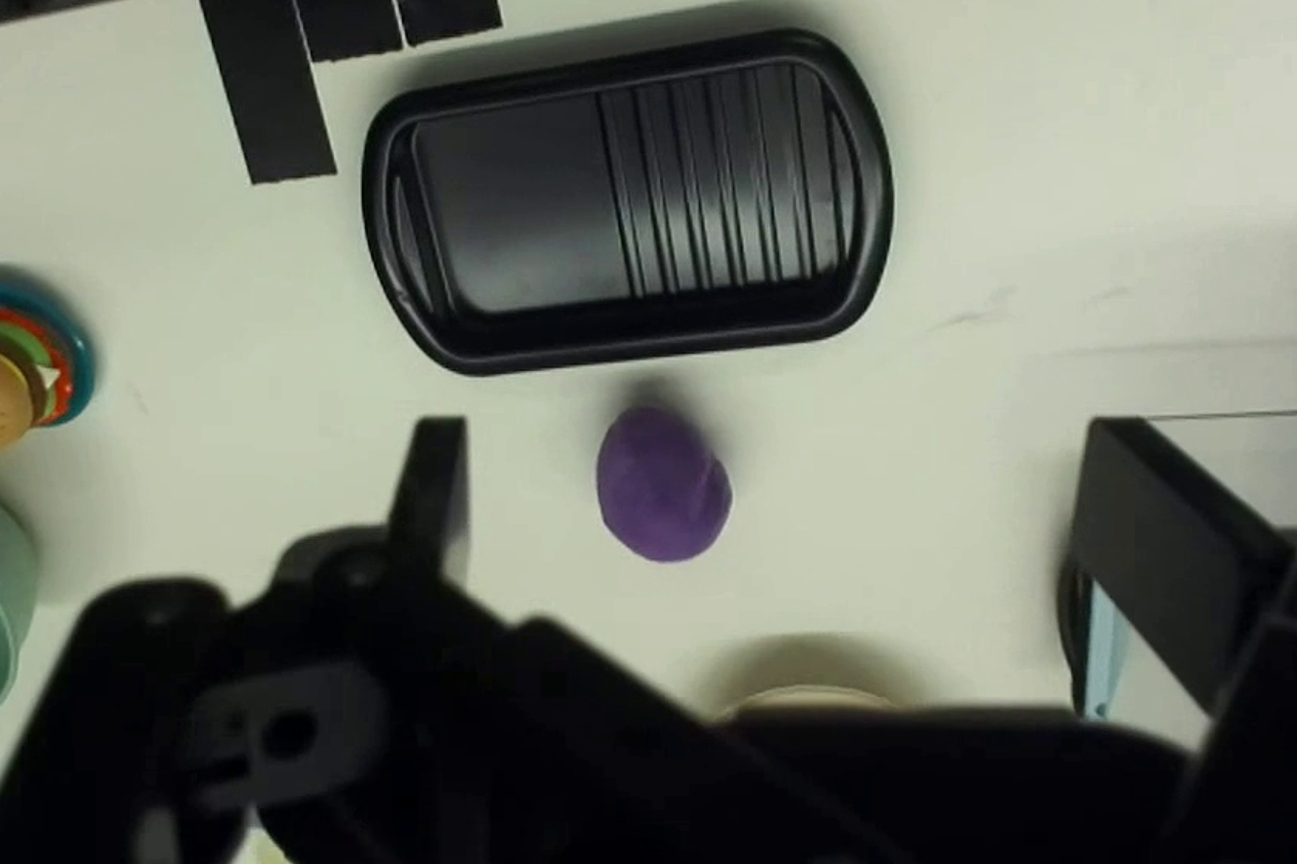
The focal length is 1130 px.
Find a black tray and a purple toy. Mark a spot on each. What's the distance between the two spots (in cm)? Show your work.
Black tray: at (626, 207), depth: about 57.7 cm
Purple toy: at (660, 473), depth: about 58.2 cm
Difference across the image: about 13.7 cm
Depth difference = 58.2 - 57.7 = 0.5 cm
Total distance = sqrt(difference across the image^2 + depth difference^2) = sqrt(13.7^2 + 0.5^2) = 13.7 cm
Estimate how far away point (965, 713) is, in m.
0.098
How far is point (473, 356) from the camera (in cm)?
60.3
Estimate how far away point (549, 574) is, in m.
0.686
